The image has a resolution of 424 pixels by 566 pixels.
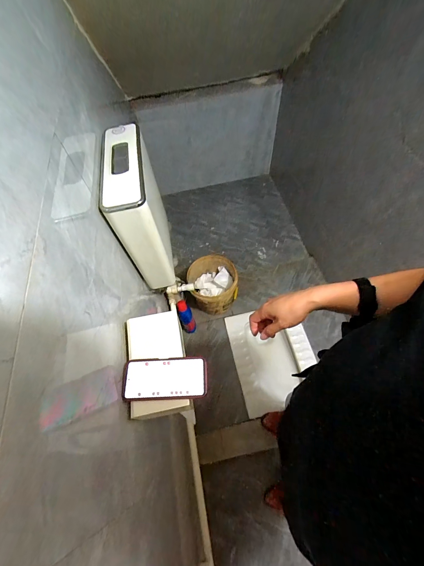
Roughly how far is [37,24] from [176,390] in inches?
30.69

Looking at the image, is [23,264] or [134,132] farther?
[134,132]

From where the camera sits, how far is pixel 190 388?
50.6cm

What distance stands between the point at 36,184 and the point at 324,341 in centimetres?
136.5

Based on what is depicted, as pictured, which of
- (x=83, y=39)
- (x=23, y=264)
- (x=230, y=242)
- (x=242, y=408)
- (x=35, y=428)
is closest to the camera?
(x=35, y=428)

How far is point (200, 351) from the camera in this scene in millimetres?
1346

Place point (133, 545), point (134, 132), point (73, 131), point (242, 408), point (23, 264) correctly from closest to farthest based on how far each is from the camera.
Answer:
point (23, 264) → point (133, 545) → point (73, 131) → point (134, 132) → point (242, 408)

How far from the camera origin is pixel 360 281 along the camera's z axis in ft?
1.463

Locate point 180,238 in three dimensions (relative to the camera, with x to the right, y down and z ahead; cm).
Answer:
(-22.5, -32.1, 187.0)

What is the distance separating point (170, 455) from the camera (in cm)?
95.3

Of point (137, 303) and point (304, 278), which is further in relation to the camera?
point (304, 278)

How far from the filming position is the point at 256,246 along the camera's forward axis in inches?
67.29

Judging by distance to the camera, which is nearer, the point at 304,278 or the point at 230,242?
the point at 304,278

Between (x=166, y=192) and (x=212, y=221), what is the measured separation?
52.6 centimetres

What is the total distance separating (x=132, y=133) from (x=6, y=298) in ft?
2.158

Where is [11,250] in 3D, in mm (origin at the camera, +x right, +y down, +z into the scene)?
(-226, -36, 293)

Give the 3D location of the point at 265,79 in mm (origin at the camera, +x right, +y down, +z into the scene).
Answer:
(329, -1263, 1605)

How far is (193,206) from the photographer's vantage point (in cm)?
192.7

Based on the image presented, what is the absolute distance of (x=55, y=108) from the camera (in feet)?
1.659

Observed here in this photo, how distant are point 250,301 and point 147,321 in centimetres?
100.5

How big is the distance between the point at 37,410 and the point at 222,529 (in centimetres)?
117.6

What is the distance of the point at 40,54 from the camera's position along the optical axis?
0.505 metres

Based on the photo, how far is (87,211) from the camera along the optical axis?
1.807 feet
